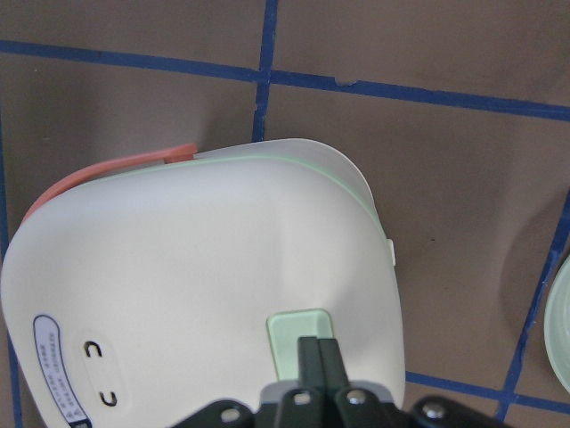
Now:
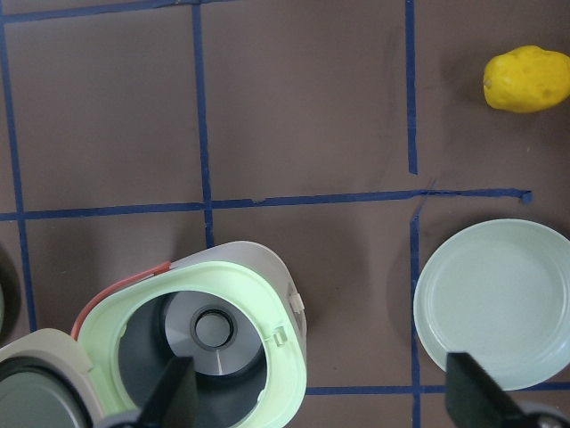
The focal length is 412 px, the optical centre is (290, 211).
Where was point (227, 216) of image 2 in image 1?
[291, 98]
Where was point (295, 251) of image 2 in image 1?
[383, 172]
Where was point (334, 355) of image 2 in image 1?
[403, 329]
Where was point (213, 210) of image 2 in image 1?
[271, 86]
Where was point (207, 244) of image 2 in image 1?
[253, 135]
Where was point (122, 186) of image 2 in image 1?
[141, 23]
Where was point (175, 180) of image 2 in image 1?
[221, 26]
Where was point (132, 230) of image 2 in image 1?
[147, 94]
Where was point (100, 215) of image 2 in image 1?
[103, 63]
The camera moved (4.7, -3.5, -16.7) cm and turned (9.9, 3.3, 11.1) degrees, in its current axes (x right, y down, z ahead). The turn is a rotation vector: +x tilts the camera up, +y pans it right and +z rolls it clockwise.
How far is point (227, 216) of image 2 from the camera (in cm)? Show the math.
In image 1: (291, 98)
Lens distortion: small
Corrected for the turn = (291, 98) rotated by (-9.9, -3.3, -11.1) degrees = (253, 175)
Shift in y = 175 - 216 = -41 px
Pixels from centre = 175 - 211 = -36 px
Depth = (focal length × move down - pixels from centre × move ahead) / shift = (412 × (-3.5) - (-36) × (-16.7)) / (-41) = (-1442 - 601.2) / (-41) = -2043.2 / (-41) = 49.8 cm
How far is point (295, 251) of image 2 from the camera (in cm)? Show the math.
In image 1: (383, 172)
Lens distortion: small
Corrected for the turn = (383, 172) rotated by (-9.9, -3.3, -11.1) degrees = (356, 228)
Shift in x = 356 - 295 = 61 px
Pixels from centre = 356 - 290 = 66 px
Depth = (focal length × move right - pixels from centre × move ahead) / shift = (412 × 4.7 - 66 × (-16.7)) / 61 = (1936.4 - (-1102.2)) / 61 = 3038.6 / 61 = 49.8 cm
